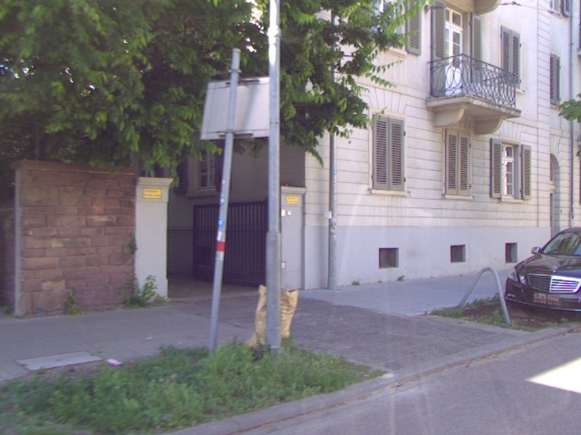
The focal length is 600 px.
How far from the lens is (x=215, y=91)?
712 cm

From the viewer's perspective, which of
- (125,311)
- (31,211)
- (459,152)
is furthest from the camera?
(459,152)

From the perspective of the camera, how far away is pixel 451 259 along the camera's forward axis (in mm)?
15827

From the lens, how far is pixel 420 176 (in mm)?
15045

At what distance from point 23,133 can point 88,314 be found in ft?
9.78

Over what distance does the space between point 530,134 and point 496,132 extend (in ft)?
7.27

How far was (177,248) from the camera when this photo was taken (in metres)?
15.8

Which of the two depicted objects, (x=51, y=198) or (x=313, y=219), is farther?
(x=313, y=219)

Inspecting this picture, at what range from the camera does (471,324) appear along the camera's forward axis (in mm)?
8965

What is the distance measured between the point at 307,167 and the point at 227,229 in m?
5.91

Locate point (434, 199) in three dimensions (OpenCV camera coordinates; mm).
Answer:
(3682, -457, 15367)

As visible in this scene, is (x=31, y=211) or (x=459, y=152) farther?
(x=459, y=152)

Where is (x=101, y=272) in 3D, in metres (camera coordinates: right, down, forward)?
(-2.93, 0.82, 9.23)

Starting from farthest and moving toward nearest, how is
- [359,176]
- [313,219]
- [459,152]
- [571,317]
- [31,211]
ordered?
[459,152] → [359,176] → [313,219] → [571,317] → [31,211]

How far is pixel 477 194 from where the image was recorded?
16.7 m

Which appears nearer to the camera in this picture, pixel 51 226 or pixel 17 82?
pixel 17 82

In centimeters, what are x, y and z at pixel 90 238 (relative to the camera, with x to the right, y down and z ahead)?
(-305, 31, 908)

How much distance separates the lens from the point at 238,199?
1390cm

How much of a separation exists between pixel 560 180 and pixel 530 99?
3.84 metres

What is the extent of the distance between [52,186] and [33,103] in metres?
1.45

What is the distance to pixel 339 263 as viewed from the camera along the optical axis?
1290 cm

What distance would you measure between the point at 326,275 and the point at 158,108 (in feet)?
18.8

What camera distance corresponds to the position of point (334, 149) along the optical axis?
488 inches
